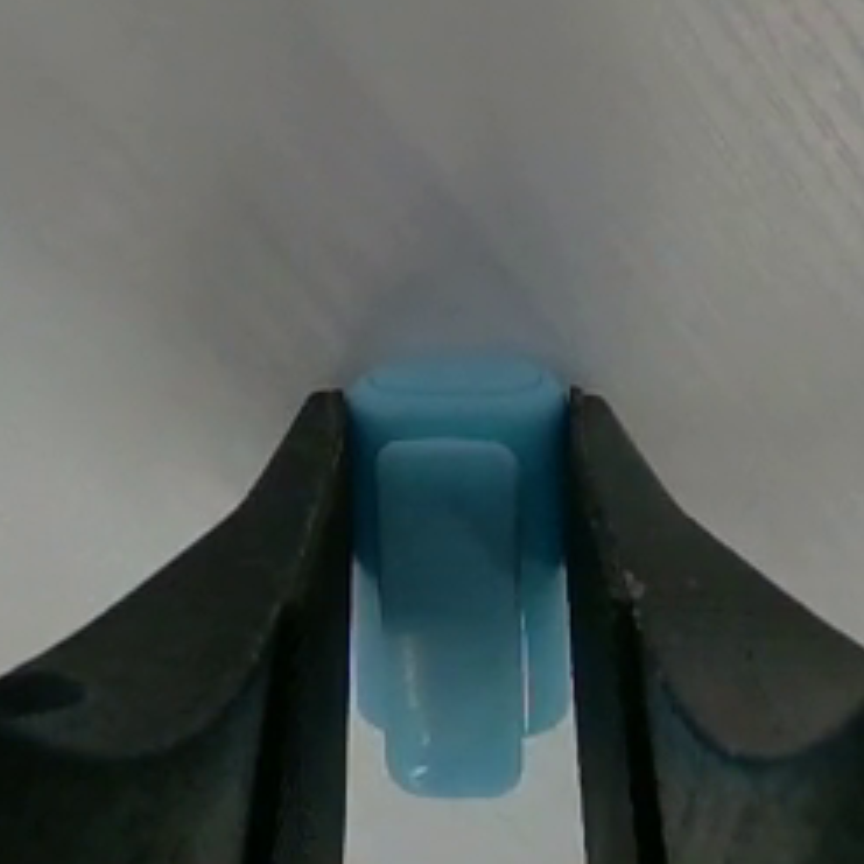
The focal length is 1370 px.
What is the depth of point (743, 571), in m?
0.097
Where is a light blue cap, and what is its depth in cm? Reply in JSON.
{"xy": [459, 438], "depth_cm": 13.5}
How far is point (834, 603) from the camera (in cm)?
15.5
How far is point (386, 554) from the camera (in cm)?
13.6
